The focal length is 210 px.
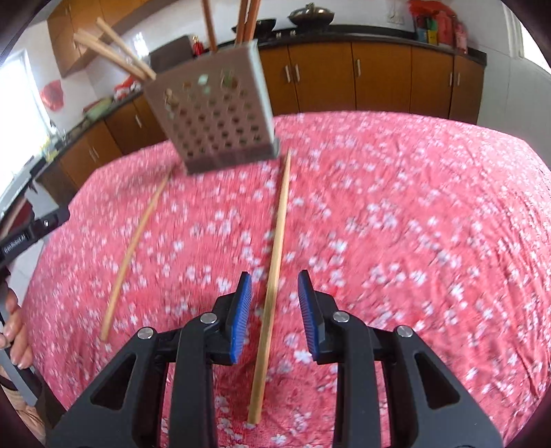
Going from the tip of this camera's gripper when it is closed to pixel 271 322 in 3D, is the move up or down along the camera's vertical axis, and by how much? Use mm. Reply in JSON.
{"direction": "down", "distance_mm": 28}

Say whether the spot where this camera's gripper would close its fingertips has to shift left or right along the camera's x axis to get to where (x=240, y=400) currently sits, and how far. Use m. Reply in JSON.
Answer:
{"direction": "left", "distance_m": 0.023}

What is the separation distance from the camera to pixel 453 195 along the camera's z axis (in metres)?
0.165

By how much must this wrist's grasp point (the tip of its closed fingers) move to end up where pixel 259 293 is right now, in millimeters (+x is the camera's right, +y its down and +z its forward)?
(-13, 13, 18)

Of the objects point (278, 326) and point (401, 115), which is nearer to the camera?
point (278, 326)

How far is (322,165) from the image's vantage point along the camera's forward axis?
229mm

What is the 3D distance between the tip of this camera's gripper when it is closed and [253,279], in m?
0.032

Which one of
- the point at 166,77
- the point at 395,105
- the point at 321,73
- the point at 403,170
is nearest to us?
the point at 166,77

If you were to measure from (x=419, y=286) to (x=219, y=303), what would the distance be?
0.435ft

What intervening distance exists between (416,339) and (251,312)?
0.353ft

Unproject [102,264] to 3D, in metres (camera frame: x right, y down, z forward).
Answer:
(-0.217, 0.051, 0.199)

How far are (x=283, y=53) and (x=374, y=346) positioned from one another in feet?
4.476

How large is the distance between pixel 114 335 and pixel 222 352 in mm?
161

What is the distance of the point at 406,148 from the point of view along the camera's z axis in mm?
228

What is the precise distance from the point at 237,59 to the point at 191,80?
0.169 feet

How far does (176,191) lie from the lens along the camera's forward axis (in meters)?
0.256

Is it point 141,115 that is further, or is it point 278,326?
point 141,115

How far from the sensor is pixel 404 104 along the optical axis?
3.589 feet

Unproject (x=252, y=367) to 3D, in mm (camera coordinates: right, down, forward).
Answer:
(-14, 91, 113)

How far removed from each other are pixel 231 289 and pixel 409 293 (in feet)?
0.428

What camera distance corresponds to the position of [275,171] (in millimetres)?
238

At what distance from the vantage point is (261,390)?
101 millimetres

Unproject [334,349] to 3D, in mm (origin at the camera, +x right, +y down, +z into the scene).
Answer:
(22, 45, 65)

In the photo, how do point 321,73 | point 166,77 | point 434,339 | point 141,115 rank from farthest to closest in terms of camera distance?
point 141,115, point 321,73, point 166,77, point 434,339

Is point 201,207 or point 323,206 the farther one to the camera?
point 201,207

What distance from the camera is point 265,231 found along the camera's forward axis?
18.3 centimetres

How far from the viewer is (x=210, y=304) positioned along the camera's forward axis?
5.79 inches
